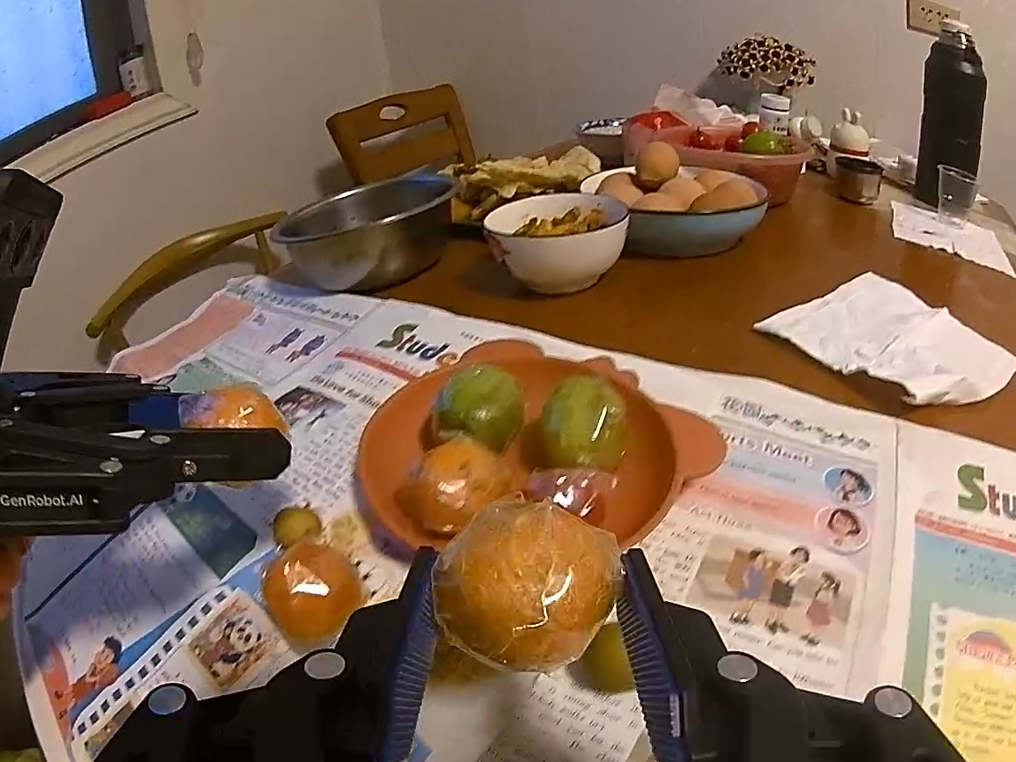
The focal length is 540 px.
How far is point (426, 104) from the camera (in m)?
1.164
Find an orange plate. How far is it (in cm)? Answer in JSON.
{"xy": [675, 448], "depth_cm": 22.6}
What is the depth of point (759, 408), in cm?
27.6
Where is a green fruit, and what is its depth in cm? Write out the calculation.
Position in the image: (581, 416)
Edges: (540, 418), (626, 424)
Apparent size = √((626 − 540)² + (424 − 418)²) = 86 px
Actual size ≈ 3.8 cm
Depth = focal length × actual size / apparent size = 540 × 3.8 / 86 = 23.9 cm
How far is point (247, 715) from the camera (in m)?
0.069
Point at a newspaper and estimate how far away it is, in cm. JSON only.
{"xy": [831, 551], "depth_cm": 20.3}
